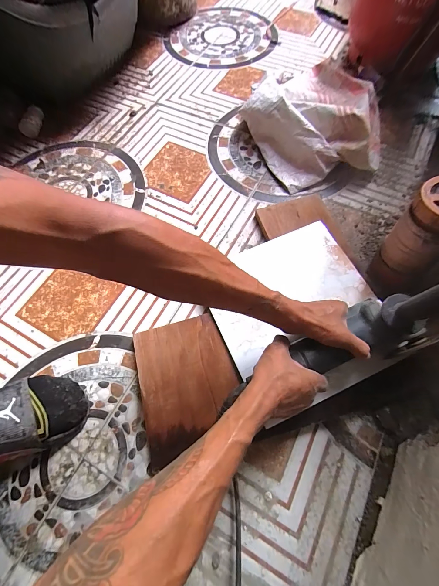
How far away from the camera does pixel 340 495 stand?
383 mm

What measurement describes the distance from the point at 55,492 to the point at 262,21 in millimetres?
1367

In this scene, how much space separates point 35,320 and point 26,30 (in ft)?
1.99

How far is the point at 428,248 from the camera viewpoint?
0.41 m

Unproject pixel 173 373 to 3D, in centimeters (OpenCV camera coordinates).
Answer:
(-7.8, 13.5, 44.0)

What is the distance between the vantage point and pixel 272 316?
13.30 inches

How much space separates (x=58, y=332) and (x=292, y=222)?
1.696ft

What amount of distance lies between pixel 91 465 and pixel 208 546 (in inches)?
8.14

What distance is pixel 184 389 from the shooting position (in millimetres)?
429

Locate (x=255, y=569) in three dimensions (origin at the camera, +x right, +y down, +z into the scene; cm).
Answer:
(4.9, 37.1, 35.2)

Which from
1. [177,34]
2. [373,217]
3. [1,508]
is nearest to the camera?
[1,508]

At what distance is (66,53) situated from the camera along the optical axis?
61.1cm

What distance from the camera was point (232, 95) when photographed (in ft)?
2.48

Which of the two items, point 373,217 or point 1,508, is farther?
point 373,217

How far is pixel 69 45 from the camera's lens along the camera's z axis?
0.60 m

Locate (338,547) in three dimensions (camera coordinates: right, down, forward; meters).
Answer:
(0.163, 0.349, 0.359)

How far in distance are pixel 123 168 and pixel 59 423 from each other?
0.57 metres

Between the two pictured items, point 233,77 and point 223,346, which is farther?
point 233,77

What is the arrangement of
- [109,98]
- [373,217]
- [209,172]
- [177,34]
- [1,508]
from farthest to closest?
[177,34] → [109,98] → [209,172] → [373,217] → [1,508]

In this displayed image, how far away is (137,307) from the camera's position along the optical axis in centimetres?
51.0

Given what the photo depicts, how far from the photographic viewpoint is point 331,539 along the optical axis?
0.36 meters

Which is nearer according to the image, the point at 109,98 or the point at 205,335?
the point at 205,335

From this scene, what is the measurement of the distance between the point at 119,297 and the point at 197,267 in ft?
1.00
